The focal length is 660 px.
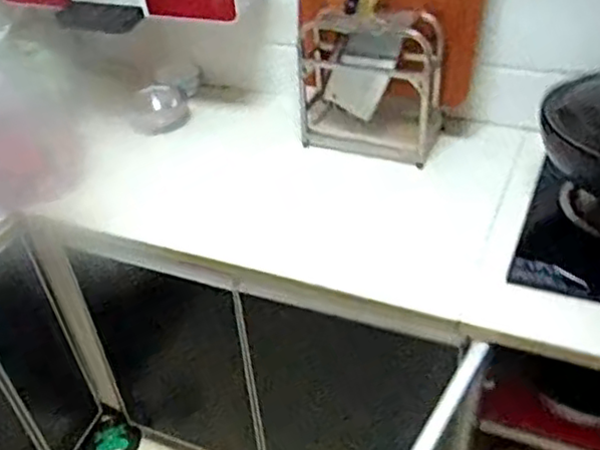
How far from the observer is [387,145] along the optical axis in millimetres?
1250

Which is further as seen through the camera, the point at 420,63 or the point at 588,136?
the point at 420,63

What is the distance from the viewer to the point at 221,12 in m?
1.219

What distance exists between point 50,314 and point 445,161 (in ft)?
2.965

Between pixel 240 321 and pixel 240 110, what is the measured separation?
462 millimetres

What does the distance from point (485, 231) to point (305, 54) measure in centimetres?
45.7

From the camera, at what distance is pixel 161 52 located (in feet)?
4.925

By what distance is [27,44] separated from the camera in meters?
1.492

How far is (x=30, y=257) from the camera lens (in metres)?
1.346

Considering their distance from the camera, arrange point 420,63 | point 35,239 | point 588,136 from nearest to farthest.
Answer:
point 588,136, point 420,63, point 35,239

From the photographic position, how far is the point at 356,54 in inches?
46.31

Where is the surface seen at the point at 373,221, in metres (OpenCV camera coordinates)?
(0.143, -0.003, 1.316)

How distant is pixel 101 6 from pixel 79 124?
25.4 centimetres

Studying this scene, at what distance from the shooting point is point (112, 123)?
1.401m

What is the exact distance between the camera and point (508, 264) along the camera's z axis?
1048mm

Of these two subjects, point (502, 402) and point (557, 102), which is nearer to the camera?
point (557, 102)

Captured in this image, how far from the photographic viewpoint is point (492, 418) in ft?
4.089

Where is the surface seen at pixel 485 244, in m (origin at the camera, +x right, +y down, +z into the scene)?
(0.301, 0.034, 1.104)

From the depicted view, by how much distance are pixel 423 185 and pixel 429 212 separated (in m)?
0.051

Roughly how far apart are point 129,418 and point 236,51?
91.7 centimetres

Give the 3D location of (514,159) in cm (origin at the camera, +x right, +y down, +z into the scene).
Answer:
(36.6, -10.8, 117.3)

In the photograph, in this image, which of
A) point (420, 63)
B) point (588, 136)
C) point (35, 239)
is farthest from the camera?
point (35, 239)
